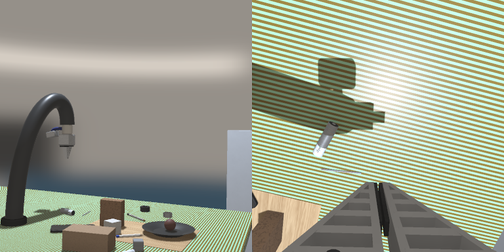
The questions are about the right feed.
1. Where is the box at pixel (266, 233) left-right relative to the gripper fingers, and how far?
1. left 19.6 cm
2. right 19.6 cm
1
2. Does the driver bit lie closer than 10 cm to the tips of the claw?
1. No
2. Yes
1
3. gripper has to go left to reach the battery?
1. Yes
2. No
1
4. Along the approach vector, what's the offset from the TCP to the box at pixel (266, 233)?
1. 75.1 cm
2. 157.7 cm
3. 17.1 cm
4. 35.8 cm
3
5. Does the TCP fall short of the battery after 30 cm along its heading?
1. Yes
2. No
2
